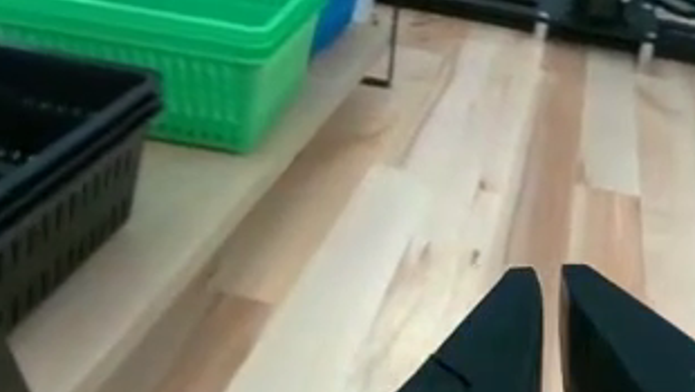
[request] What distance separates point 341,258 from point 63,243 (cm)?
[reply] 15.9 cm.
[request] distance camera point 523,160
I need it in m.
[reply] 0.496 m.
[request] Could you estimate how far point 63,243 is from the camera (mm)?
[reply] 282 mm.
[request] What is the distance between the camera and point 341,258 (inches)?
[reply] 16.0 in.
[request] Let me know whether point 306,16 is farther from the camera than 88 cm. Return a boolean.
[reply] False
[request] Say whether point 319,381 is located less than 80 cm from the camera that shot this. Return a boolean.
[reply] True
